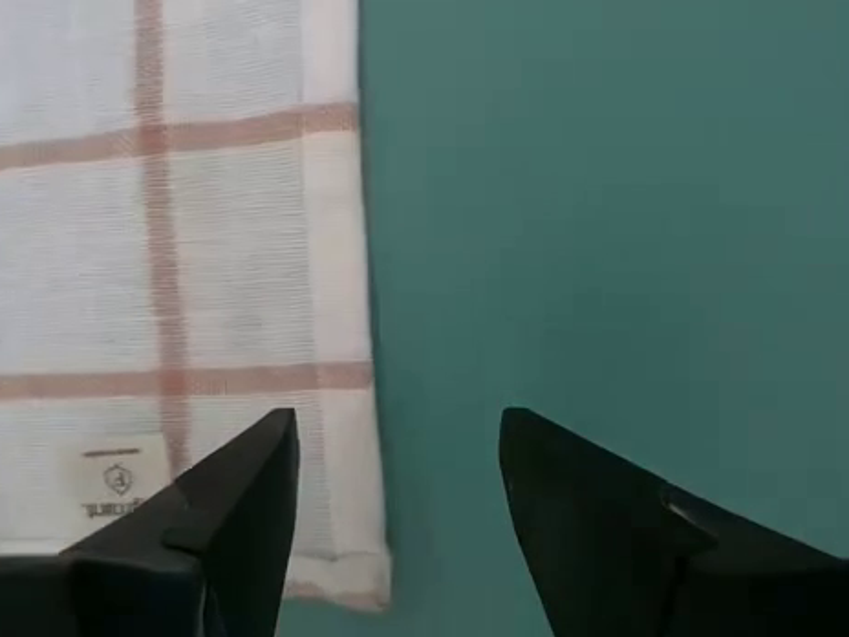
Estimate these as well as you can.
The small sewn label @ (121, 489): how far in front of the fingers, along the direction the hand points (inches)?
Still 1.2 inches.
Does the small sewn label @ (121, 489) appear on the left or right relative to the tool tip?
Left, no doubt.
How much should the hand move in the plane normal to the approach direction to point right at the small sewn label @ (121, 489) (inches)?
You'd move 2.6 inches left and 1.3 inches down.
